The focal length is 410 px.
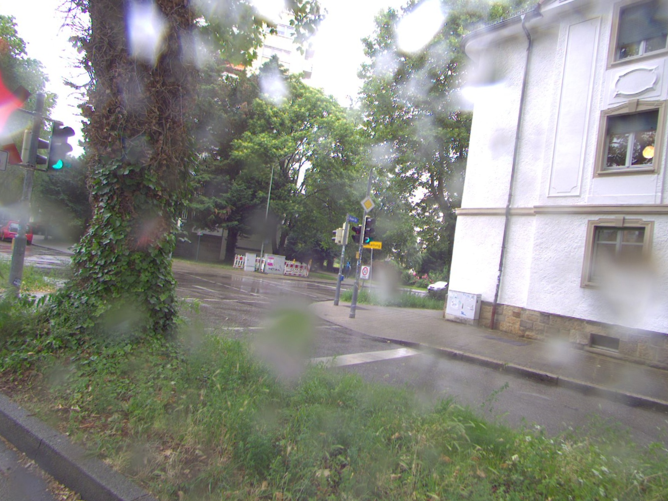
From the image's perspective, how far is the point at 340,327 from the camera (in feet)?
36.1

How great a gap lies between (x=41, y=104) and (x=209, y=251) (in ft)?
142

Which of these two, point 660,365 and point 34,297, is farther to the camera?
point 660,365

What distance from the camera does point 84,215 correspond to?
39283mm

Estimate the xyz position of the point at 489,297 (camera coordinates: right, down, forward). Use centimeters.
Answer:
(521, 152, 1344)

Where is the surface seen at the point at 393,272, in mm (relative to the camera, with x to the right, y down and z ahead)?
(8064, 2802, 54741)

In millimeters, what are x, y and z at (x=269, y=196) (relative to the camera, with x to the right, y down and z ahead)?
(-5050, -4144, 33280)

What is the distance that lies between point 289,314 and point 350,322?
1789 mm

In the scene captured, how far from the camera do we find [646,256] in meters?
9.94

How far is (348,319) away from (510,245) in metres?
5.76

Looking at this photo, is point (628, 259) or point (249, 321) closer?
point (249, 321)

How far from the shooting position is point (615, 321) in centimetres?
1031

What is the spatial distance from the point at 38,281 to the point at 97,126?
89.2ft

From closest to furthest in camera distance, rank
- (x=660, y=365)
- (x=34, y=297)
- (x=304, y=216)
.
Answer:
(x=34, y=297) < (x=660, y=365) < (x=304, y=216)

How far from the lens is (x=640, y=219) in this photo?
1017cm

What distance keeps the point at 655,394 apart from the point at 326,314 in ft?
28.2

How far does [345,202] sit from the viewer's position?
35.2 m

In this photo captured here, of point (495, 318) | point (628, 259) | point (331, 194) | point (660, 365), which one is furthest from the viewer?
point (331, 194)

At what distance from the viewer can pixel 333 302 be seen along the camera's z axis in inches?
725

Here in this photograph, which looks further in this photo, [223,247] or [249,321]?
[223,247]

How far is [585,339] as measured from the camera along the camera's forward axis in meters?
10.7

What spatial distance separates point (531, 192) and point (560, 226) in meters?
1.61

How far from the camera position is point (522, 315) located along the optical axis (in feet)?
40.0
